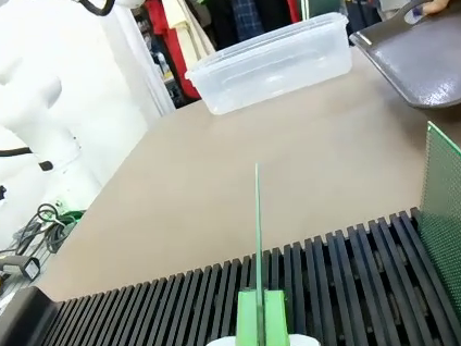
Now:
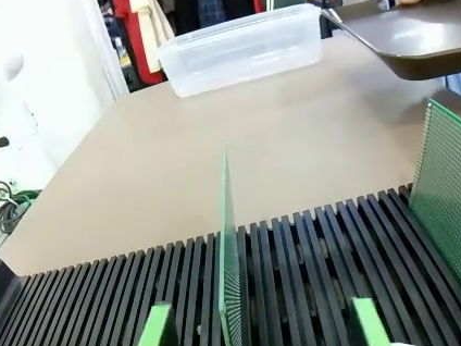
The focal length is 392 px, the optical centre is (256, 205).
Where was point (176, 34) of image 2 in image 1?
[215, 47]
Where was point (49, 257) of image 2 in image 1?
[85, 283]
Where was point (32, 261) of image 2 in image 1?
[67, 288]
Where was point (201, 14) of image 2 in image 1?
[238, 26]
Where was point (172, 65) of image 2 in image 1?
[204, 85]
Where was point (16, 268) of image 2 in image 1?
[52, 294]
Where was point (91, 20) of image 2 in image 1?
[131, 39]
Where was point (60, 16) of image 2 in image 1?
[99, 37]
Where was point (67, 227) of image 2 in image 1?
[103, 253]
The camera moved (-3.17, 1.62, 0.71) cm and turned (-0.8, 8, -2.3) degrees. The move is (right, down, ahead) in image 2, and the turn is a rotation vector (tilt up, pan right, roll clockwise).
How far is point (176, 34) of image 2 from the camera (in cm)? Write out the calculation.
Match in image 1: (215, 47)
Lens distortion: too large to triangulate
Depth by eye ≈ 182.7 cm
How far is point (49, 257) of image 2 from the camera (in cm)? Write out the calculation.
Match in image 1: (85, 283)
Lens distortion: too large to triangulate
Depth by eye ≈ 34.4 cm
